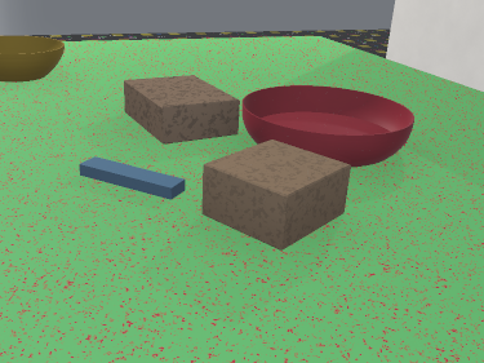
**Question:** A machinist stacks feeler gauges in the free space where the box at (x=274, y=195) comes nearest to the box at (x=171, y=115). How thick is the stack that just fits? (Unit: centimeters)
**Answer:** 9.3 centimeters

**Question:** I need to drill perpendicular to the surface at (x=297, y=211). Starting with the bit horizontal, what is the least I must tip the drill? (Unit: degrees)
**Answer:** 0°

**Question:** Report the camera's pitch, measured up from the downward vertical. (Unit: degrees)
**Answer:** 66°

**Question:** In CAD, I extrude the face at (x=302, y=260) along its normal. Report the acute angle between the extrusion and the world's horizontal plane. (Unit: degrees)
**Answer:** 90°

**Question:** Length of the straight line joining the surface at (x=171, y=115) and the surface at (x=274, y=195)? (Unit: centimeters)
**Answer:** 16.0 centimeters

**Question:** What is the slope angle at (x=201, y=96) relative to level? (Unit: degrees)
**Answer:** 0°

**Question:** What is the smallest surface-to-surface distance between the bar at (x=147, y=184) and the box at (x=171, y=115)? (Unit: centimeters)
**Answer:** 6.0 centimeters

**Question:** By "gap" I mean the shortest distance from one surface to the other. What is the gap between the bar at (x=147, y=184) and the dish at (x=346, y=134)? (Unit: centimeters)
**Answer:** 8.0 centimeters

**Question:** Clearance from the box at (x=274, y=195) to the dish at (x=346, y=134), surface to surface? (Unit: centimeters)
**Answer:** 3.7 centimeters

